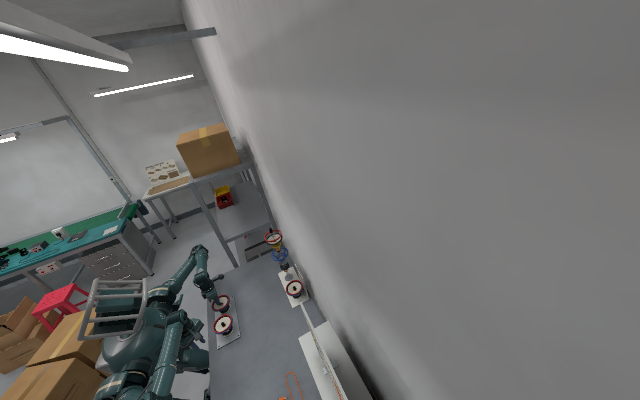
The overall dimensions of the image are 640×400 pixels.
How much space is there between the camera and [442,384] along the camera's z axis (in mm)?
312

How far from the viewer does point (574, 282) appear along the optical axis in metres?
0.126

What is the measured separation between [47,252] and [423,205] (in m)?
3.825

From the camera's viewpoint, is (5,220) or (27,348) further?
(5,220)

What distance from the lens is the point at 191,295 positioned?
2.592 meters

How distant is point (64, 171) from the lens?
125.81 inches

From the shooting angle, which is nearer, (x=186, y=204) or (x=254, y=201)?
(x=254, y=201)

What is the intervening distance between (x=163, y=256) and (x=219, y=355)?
108.14 inches

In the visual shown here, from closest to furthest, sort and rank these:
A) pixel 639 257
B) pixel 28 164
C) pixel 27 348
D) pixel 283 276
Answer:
pixel 639 257
pixel 283 276
pixel 27 348
pixel 28 164

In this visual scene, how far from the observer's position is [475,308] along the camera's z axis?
0.663ft

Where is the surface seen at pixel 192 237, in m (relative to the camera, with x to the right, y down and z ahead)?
(-1.989, 0.585, 3.576)

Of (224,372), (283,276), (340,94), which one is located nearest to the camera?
(340,94)

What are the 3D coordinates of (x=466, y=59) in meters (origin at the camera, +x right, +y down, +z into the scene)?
(0.085, -0.082, 0.133)

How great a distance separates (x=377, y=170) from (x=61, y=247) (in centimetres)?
371.5

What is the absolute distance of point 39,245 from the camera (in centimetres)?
250.2

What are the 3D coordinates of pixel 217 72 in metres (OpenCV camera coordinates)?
(-0.686, -0.853, 1.534)

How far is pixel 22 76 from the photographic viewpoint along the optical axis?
2.696 metres

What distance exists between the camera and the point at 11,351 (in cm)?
214.2

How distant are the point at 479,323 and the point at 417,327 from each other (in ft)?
0.423

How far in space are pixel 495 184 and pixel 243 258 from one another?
2197 millimetres

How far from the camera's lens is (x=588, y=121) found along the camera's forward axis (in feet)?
0.325

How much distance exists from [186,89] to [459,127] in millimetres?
4175

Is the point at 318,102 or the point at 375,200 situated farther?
the point at 318,102
